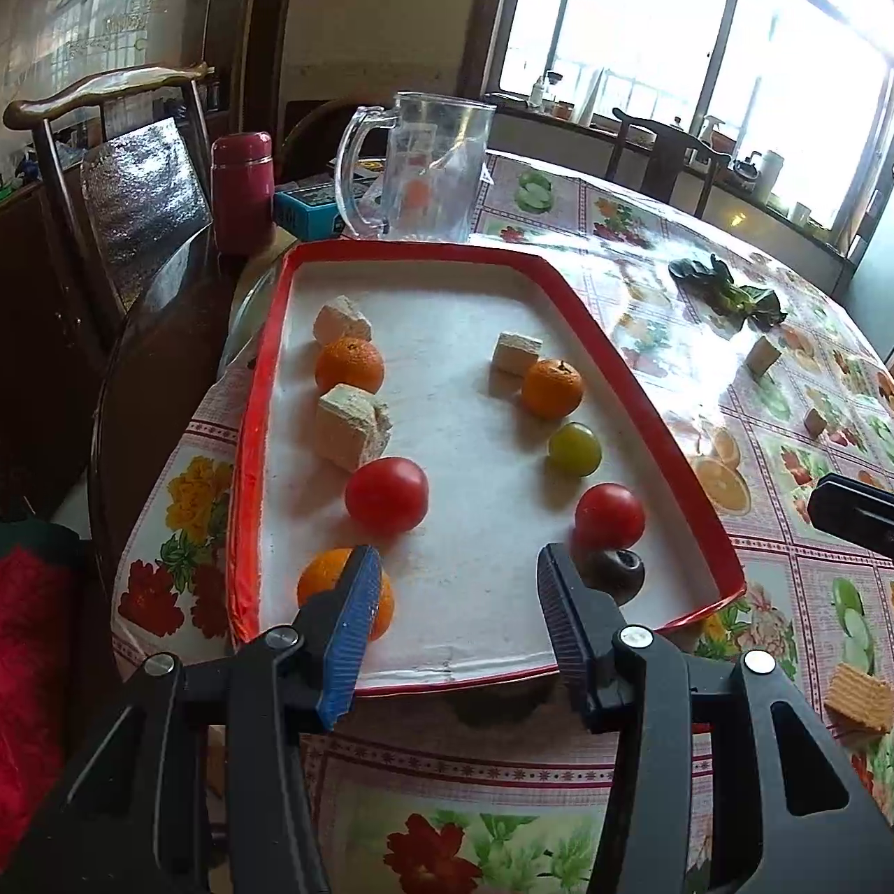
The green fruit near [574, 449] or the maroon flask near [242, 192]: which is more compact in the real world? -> The green fruit
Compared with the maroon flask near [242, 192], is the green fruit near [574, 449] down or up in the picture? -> Down
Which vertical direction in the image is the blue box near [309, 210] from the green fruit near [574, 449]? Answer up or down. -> Up
